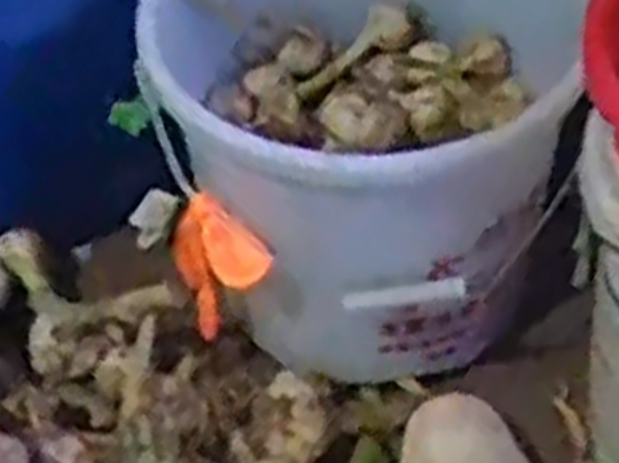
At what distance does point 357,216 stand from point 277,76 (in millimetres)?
184

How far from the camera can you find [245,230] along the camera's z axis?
0.728m

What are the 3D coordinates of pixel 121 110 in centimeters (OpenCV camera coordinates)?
(-11.7, -7.6, 78.8)

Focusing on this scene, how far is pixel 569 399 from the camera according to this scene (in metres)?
0.830

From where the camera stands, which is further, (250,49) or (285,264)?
(250,49)

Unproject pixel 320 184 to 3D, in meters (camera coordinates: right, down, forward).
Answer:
(0.006, -0.026, 0.682)

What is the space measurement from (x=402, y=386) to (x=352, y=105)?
190mm

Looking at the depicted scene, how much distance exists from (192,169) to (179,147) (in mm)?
18

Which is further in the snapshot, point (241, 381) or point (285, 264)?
point (241, 381)

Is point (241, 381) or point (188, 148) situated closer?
point (188, 148)

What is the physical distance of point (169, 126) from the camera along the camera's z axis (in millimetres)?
731

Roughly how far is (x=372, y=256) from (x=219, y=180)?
0.329 feet

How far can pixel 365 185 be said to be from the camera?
0.682 metres

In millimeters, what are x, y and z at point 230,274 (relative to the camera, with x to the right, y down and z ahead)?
(-47, 25, 743)

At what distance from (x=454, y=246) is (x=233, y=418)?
0.612ft

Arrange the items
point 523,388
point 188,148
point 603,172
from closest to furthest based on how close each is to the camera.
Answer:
point 603,172, point 188,148, point 523,388

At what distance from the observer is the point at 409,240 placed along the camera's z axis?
28.90 inches

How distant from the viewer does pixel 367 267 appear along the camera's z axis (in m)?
0.751

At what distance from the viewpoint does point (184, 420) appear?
776 mm

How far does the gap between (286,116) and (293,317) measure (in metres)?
0.128

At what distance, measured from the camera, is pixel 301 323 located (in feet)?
2.644

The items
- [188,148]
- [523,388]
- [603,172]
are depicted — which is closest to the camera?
[603,172]

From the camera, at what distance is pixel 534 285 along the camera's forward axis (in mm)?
970
